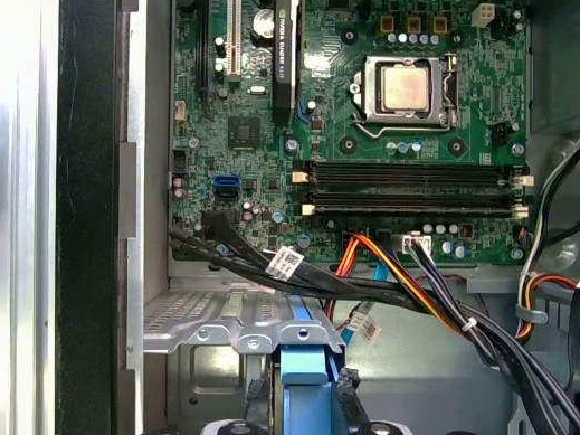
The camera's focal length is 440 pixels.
Question: What is the distance between the camera and point (544, 285), in mm? Just the number.
Answer: 286

Question: how far the point at (303, 371) from point (281, 286)
Give it in mm. Just the number.
Answer: 84

Question: How far is the point at (303, 371) from me, looking through this camera, in mm? Just the number.
Answer: 159

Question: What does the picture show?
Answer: It shows the inside of an open desktop computer case, with a green motherboard, an exposed processor, memory slots, bundled cables and a blue part at the bottom.

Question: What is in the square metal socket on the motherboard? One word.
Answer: Processor

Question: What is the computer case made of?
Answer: The case seems to be made of metal.

